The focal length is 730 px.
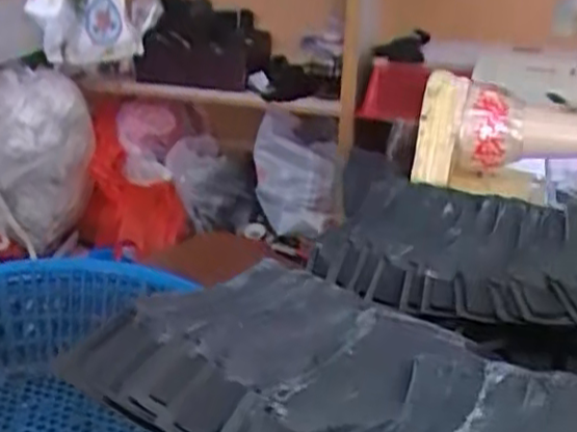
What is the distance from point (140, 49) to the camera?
2.034 m

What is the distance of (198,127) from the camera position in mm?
2341

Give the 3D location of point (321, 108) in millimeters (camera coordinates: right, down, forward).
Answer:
(106, -342, 2325)

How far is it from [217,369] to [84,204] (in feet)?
5.826

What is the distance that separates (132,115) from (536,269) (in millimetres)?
1957

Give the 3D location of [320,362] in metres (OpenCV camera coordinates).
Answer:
(0.017, 0.079, 0.390)

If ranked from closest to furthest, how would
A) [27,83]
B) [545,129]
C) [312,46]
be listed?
[545,129] → [27,83] → [312,46]

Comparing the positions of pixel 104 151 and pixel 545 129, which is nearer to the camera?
pixel 545 129

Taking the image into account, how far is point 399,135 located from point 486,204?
1.356 m

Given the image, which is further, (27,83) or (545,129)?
(27,83)

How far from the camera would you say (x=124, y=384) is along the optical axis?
1.162 ft

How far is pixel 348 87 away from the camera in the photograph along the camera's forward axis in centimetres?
220.7

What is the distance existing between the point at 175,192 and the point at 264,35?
0.601 meters

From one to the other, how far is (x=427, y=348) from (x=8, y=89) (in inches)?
60.72

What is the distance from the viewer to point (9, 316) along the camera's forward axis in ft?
3.259

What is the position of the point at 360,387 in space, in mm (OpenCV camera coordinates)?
(37, 88, 375)

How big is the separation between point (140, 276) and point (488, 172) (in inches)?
21.83

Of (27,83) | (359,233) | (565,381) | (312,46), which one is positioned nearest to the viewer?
(565,381)

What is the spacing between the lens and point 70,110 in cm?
181.4

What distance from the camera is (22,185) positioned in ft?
5.859

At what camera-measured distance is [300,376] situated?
1.230 ft

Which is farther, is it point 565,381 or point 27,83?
point 27,83

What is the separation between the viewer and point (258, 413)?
1.169 ft
